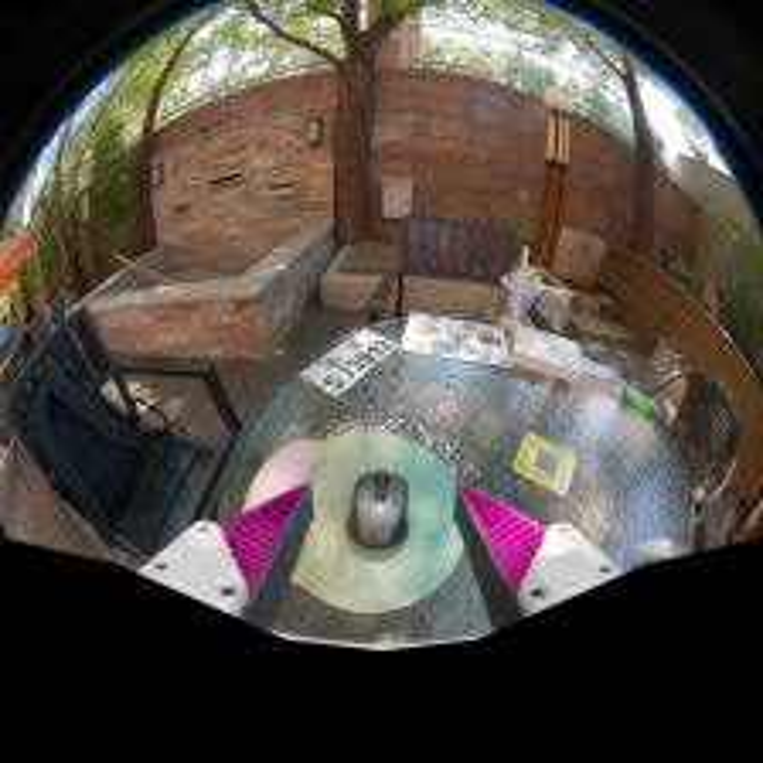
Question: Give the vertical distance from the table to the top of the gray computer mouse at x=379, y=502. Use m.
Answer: Roughly 0.042 m.

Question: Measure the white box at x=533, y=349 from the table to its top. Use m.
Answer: Roughly 0.031 m.

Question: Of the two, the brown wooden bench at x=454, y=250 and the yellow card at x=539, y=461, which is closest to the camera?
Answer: The yellow card.

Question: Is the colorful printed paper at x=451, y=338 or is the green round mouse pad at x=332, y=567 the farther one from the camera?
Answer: The colorful printed paper.

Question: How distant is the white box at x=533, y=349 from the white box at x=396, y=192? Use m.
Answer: Roughly 2.808 m.

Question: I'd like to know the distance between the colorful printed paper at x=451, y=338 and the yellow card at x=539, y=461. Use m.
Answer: Roughly 0.306 m.

